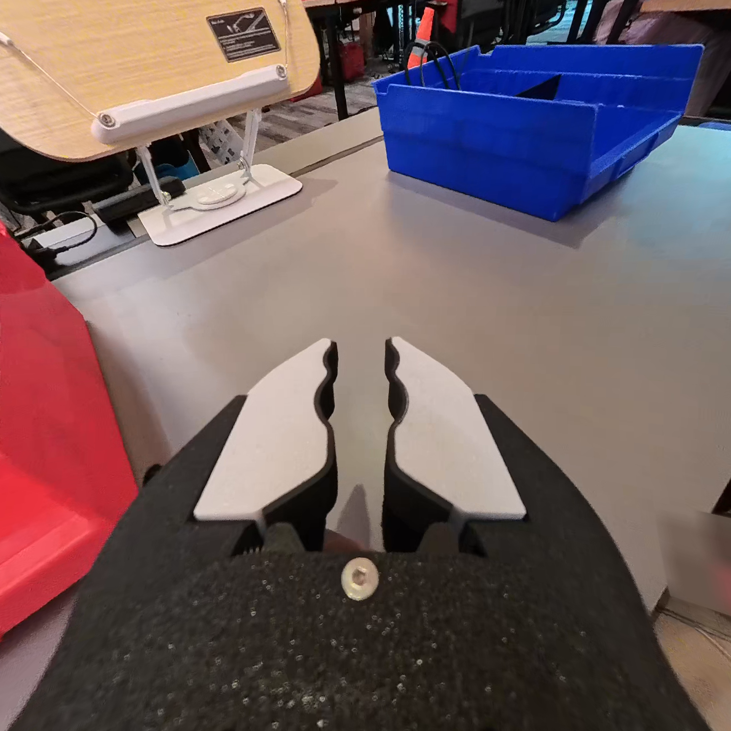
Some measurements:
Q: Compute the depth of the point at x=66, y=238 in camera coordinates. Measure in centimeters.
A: 45.7 cm
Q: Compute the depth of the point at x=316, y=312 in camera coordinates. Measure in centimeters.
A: 28.8 cm
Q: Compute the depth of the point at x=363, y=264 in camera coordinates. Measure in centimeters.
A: 32.7 cm
